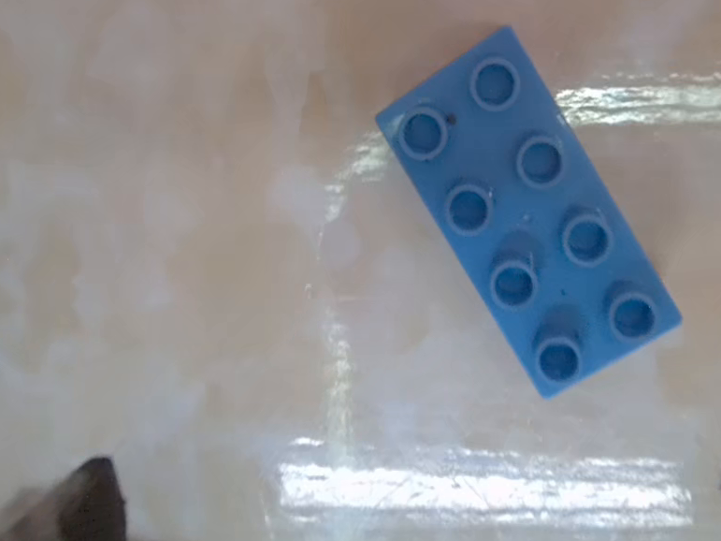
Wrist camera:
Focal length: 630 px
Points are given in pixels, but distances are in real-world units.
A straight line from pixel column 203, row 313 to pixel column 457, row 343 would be 6.3 cm long.
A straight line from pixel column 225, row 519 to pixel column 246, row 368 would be 3.9 cm long.
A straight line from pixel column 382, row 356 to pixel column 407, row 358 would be 0.6 cm long.
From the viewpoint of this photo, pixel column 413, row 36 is 13.4 cm away.
